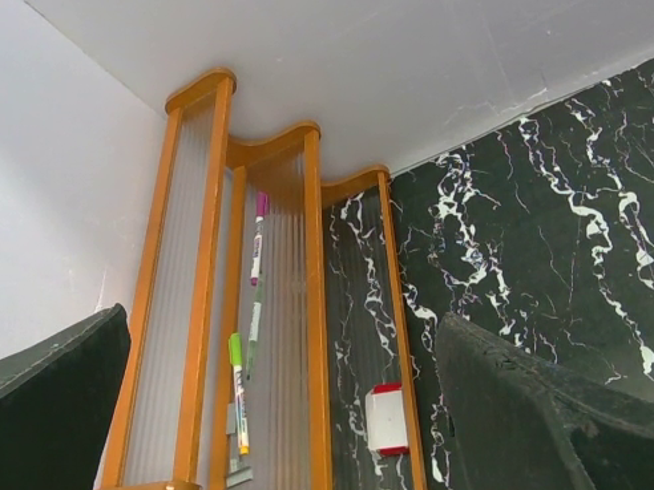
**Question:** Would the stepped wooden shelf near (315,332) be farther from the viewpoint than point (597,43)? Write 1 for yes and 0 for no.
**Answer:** 0

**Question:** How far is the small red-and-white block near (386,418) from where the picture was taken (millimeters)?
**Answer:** 609 millimeters

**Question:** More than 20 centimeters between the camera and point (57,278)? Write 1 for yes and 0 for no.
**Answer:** 1

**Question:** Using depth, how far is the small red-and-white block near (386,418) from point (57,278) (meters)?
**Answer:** 0.390 meters

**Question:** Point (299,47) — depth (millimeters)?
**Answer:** 640 millimeters

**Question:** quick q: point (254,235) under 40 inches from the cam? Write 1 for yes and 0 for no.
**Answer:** 1

